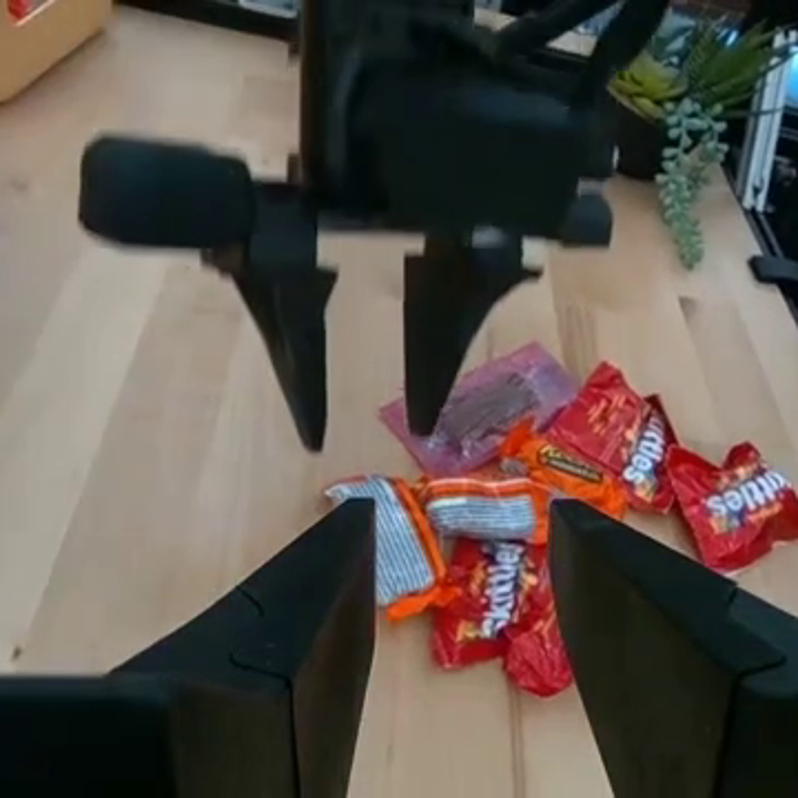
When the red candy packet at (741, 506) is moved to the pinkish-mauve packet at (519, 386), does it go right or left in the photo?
left
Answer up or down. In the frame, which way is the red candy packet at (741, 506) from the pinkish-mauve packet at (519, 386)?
down
